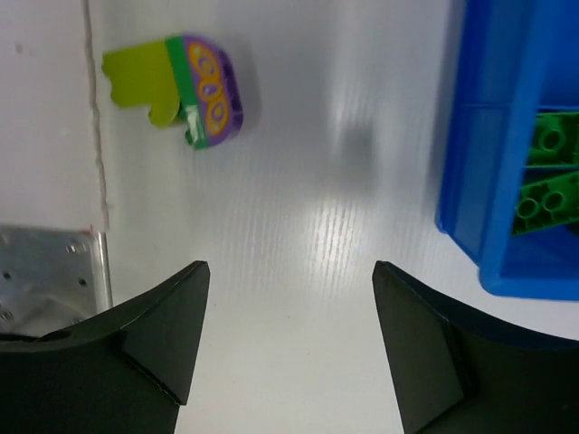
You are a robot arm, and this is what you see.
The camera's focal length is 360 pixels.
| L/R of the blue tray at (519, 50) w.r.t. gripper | Right. |
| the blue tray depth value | 5.7 inches. |
